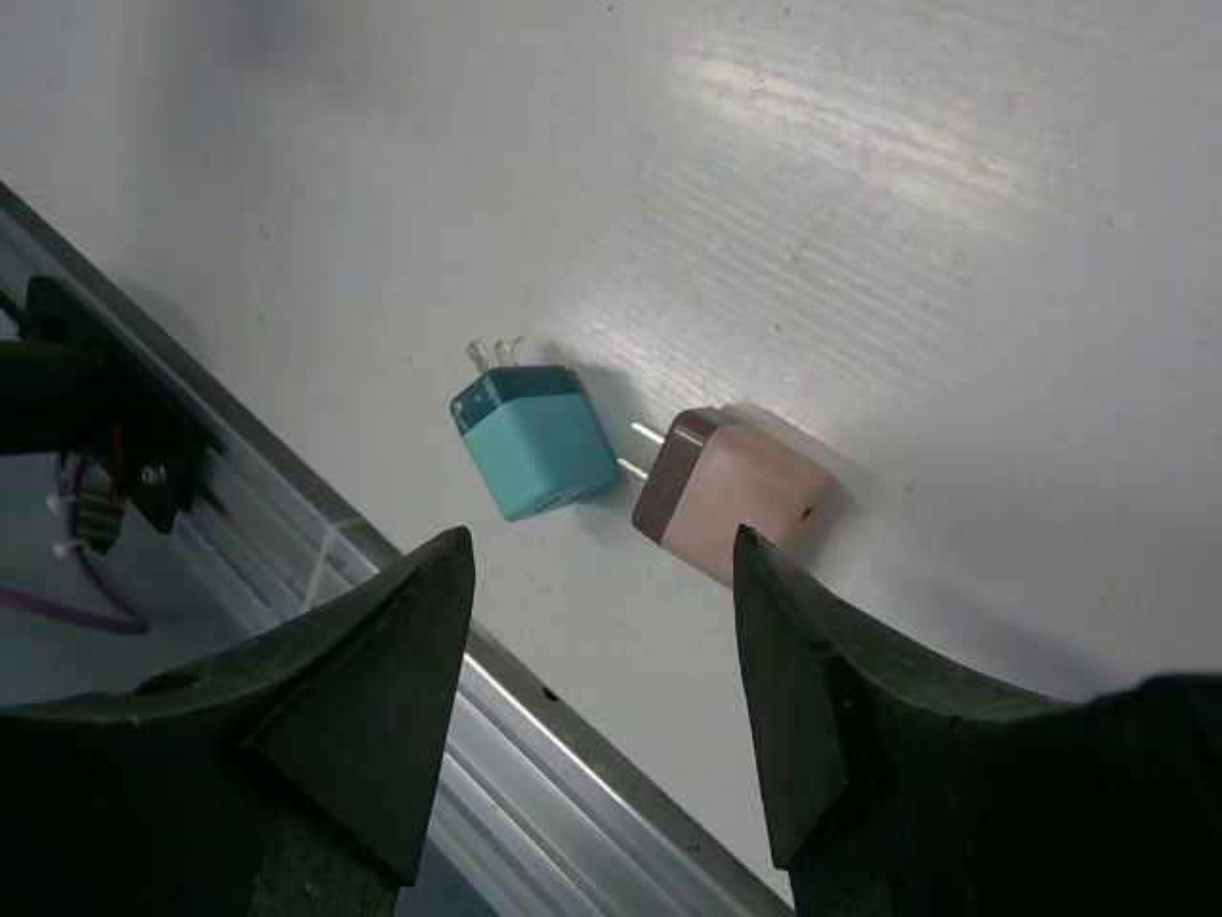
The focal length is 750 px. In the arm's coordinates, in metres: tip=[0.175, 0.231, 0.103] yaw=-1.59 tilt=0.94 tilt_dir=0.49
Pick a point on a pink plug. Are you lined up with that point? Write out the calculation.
Pink plug: pixel (734, 503)
Spot straight below the gripper: (746, 502)
Offset right in the picture ~ -0.004 m
Offset up in the picture ~ 0.000 m
Picture right, in the arm's axes = (cos(yaw), sin(yaw)) = (cos(-1.59), sin(-1.59)) = (-0.019, -1.000)
Picture up, in the arm's axes = (-sin(yaw), cos(yaw)) = (1.000, -0.019)
Move = offset right * picture right + offset up * picture up = -0.004 * (-0.019, -1.000) + 0.000 * (1.000, -0.019) = (0.000, 0.004) m
New position = tip + move = (0.175, 0.231) + (0.000, 0.004) = (0.175, 0.235) m
Distance to move = sqrt(0.000**2 + 0.004**2) = 0.004 m
Lined up (within 0.02 m)? 0.004 < 0.02, so yes
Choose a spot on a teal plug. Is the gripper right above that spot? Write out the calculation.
Teal plug: pixel (535, 440)
Spot straight below the gripper: (746, 502)
Offset right in the picture ~ -0.064 m
Offset up in the picture ~ 0.015 m
Picture right, in the arm's axes = (cos(yaw), sin(yaw)) = (cos(-1.59), sin(-1.59)) = (-0.019, -1.000)
Picture up, in the arm's axes = (-sin(yaw), cos(yaw)) = (1.000, -0.019)
Move = offset right * picture right + offset up * picture up = -0.064 * (-0.019, -1.000) + 0.015 * (1.000, -0.019) = (0.016, 0.064) m
New position = tip + move = (0.175, 0.231) + (0.016, 0.064) = (0.191, 0.295) m
Distance to move = sqrt(0.016**2 + 0.064**2) = 0.066 m
Lined up (within 0.02 m)? 0.066 >= 0.02, so no
